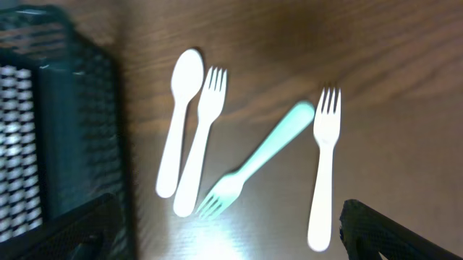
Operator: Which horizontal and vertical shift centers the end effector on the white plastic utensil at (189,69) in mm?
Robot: left 45, then up 24
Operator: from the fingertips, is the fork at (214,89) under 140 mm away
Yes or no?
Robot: no
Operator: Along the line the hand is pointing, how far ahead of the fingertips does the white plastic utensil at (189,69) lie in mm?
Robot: 187
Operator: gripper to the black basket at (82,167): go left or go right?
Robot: left
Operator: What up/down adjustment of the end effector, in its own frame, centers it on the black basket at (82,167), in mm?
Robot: down 36
